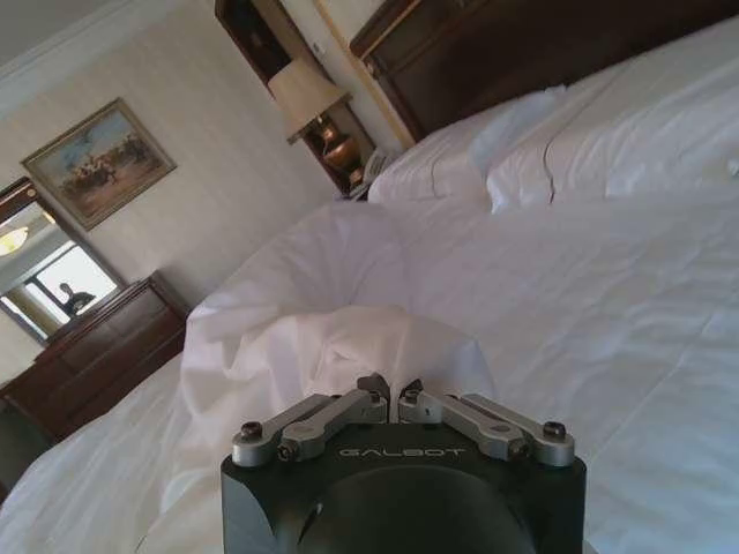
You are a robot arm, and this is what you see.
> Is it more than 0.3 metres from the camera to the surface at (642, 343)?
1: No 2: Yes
2
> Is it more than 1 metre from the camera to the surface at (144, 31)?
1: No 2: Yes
2
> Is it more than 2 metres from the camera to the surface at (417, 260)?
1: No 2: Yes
1
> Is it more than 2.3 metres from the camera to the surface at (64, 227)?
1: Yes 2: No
1
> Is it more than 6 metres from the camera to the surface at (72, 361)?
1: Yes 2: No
2
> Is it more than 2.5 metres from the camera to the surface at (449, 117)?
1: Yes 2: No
2
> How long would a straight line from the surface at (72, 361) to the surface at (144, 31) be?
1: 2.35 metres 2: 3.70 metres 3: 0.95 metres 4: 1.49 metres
1
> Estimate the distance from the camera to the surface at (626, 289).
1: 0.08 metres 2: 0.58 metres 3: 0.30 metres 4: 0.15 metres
2
